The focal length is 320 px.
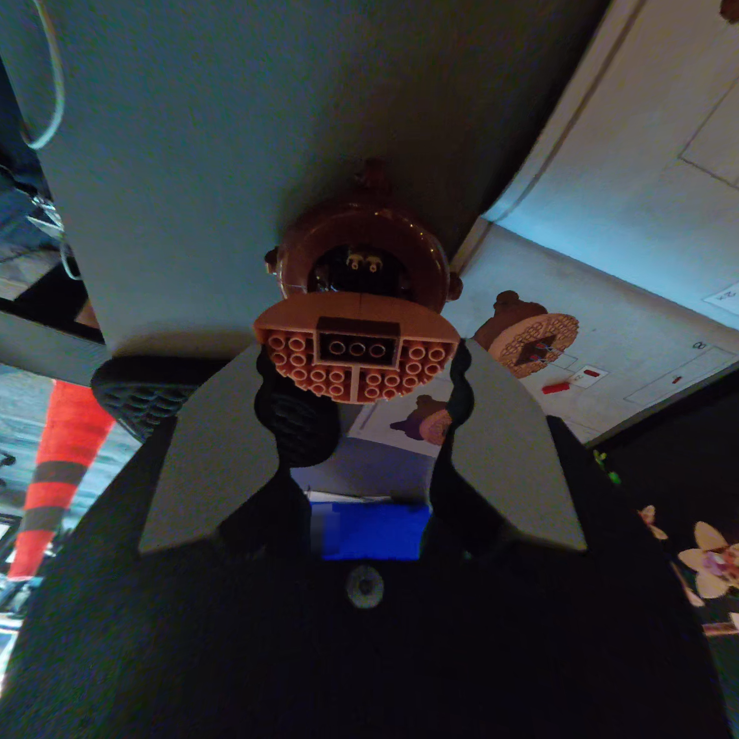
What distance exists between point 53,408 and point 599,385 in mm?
1401

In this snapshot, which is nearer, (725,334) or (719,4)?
(719,4)

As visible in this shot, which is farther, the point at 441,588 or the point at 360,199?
the point at 360,199

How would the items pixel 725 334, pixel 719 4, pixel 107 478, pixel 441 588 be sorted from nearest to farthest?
pixel 441 588 → pixel 719 4 → pixel 725 334 → pixel 107 478

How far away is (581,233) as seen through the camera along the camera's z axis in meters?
0.134

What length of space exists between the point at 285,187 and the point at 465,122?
0.076m

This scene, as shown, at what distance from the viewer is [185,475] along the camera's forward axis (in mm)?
71

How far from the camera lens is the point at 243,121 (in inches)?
4.82

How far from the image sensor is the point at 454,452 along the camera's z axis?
0.076 meters

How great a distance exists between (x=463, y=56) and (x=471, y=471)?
0.131 metres

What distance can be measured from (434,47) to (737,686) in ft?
0.992

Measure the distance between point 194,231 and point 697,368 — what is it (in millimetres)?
292

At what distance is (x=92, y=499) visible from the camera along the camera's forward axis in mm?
2409

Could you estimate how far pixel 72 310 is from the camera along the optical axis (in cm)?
35.9

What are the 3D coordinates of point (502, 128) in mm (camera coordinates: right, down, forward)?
(49, -89, 117)

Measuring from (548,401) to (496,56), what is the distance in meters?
0.193

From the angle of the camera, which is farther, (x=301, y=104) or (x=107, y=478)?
(x=107, y=478)

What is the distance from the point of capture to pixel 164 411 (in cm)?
24.1

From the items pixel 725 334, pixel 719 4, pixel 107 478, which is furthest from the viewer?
pixel 107 478

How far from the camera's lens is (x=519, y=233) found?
0.142 meters

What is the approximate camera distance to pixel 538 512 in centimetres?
6.4

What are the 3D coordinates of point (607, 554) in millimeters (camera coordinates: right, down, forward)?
(43, 33, 57)

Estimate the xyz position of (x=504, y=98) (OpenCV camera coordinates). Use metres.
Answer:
(0.047, -0.095, 0.111)
